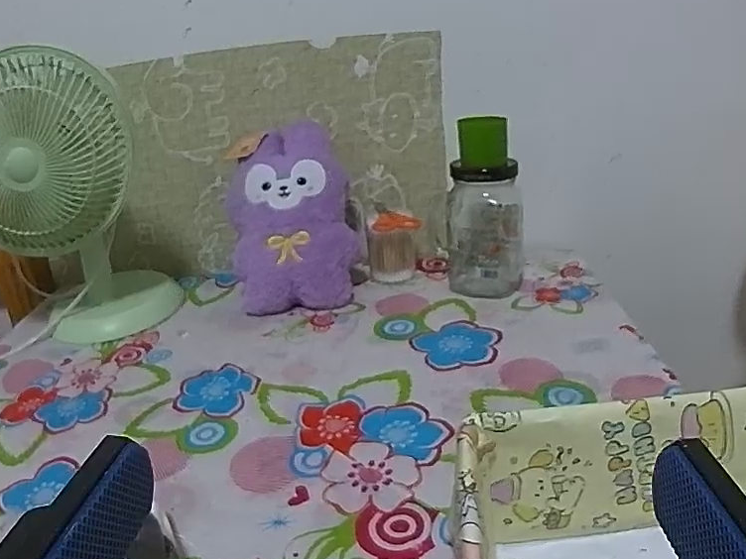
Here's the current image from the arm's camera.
Question: Which way would a fan aimed from the green cap seen at (485, 134) at the purple plush toy push the air, right or left as seen by the camera?
Options: left | right
Answer: left

Question: If the picture loses rows of pixels from its bottom, does the purple plush toy outlast the green cap seen at (485, 134)?
Options: yes | no
Answer: no

Question: In the camera view, does sliding the green cap seen at (485, 134) toward the purple plush toy mean moving it left or right?
Options: left | right
Answer: left

